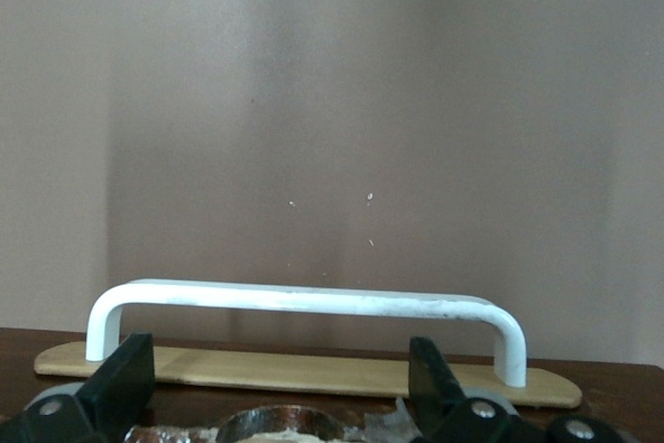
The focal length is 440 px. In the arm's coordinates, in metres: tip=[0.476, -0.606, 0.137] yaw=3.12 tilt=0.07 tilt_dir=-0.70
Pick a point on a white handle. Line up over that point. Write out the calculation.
White handle: pixel (149, 291)
Spot straight below the gripper: (306, 273)
Gap right in the picture ≈ -0.055 m
Gap up in the picture ≈ 0.024 m (measured in the arm's xy plane; from this camera angle, the point appears below the landing spot)
Picture right, in the arm's axes = (cos(yaw), sin(yaw)) = (cos(3.12), sin(3.12)) = (-1.000, 0.022)
Picture up, in the arm's axes = (-sin(yaw), cos(yaw)) = (-0.022, -1.000)
Move = gap right * picture right + gap up * picture up = -0.055 * (-1.000, 0.022) + 0.024 * (-0.022, -1.000) = (0.054, -0.025) m
Goal = tip + move = (0.476, -0.606) + (0.054, -0.025) = (0.530, -0.631) m
Length of the move = sqrt(0.054^2 + (-0.025)^2) = 0.060 m
Lined up before the move (within 0.02 m)? 0.060 >= 0.02, so no
